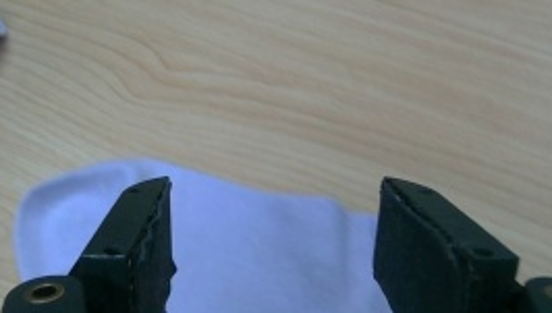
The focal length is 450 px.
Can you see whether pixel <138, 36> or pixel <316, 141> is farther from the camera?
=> pixel <138, 36>
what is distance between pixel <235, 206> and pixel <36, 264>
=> 82 mm
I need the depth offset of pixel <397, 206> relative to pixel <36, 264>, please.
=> -71 mm
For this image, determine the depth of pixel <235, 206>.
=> 187 mm
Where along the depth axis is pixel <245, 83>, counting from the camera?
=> 232 mm
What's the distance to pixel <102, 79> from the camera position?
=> 237 mm
